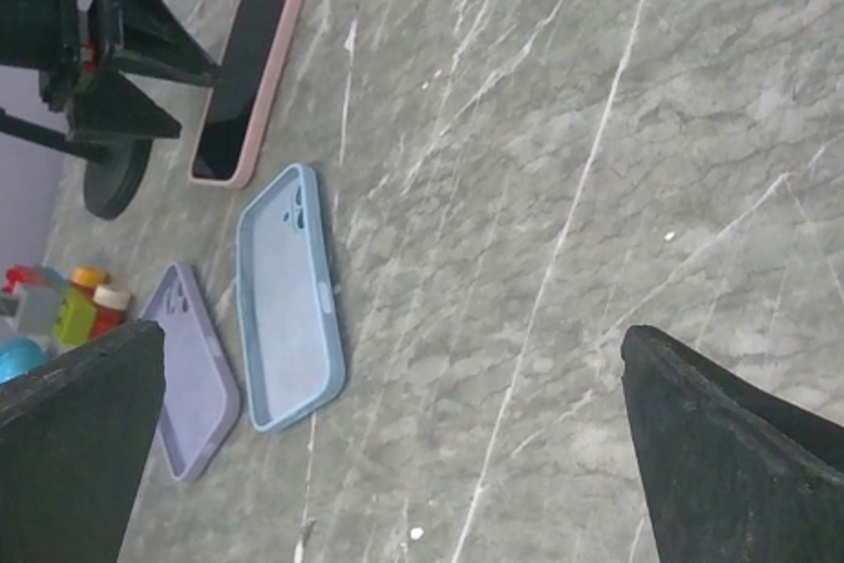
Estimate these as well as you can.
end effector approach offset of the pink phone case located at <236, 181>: 29.6 centimeters
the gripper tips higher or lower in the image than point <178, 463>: Higher
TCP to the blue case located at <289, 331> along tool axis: 17.2 centimeters
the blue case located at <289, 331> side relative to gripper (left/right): Left
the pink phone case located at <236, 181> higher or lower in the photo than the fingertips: Higher
